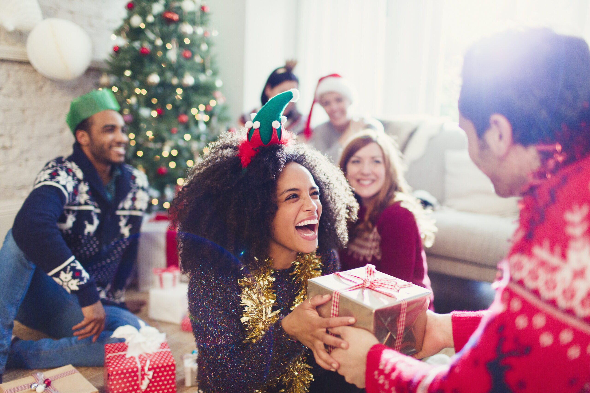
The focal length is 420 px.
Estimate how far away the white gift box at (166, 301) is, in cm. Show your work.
Opposite edges: (178, 282), (178, 324)
Actual span ≈ 25.6 cm
Span in pixels = 324 − 282 = 42 px
Distance = focal length × actual span ÷ span in pixels = 420 × 25.6 ÷ 42 = 256.0 cm
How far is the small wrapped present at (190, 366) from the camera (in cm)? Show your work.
Opposite edges: (190, 353), (190, 386)
Actual span ≈ 15.4 cm
Span in pixels = 386 − 353 = 33 px
Distance = focal length × actual span ÷ span in pixels = 420 × 15.4 ÷ 33 = 196.0 cm
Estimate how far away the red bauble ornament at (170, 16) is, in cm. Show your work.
Opposite edges: (162, 16), (179, 16)
Actual span ≈ 14.2 cm
Span in pixels = 179 − 162 = 17 px
Distance = focal length × actual span ÷ span in pixels = 420 × 14.2 ÷ 17 = 350.8 cm
